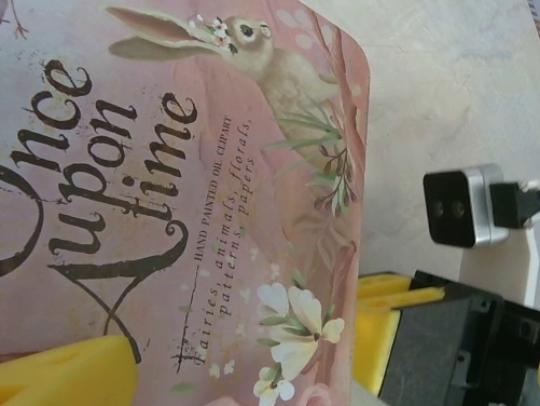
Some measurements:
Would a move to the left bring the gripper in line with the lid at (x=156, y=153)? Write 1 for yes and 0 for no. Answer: 1
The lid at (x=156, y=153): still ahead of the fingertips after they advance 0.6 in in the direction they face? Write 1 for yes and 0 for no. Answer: 1
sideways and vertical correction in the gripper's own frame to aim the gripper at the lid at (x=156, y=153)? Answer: 1.9 in to the left / 1.3 in up
